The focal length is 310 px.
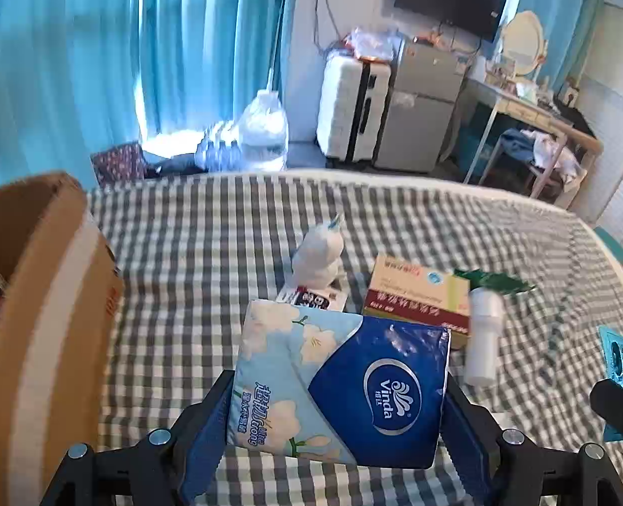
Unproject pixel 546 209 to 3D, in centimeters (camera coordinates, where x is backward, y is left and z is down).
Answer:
(-46.9, -44.9, -10.2)

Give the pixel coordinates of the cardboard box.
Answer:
[21,333]

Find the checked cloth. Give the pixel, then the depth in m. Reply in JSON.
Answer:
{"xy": [227, 232], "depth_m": 0.339}

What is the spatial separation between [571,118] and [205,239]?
244.0cm

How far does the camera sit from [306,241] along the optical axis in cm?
28.2

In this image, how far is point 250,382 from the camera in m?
0.091

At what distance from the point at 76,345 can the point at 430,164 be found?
190.9cm

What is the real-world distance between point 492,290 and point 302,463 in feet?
0.783

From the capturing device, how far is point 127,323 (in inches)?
10.19

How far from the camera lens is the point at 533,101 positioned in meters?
1.387

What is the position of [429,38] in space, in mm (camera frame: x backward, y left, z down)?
(-1357, -624, -1254)

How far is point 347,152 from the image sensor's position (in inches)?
64.20

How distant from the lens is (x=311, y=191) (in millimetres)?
377

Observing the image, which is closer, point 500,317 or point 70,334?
point 70,334

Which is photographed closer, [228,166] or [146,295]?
[146,295]

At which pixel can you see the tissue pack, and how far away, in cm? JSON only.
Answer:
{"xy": [342, 385], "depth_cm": 8.8}

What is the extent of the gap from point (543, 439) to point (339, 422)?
0.274 metres

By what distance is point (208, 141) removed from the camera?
1425 mm

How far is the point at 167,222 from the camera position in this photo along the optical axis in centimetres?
33.4

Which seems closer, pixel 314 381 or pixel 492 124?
pixel 314 381
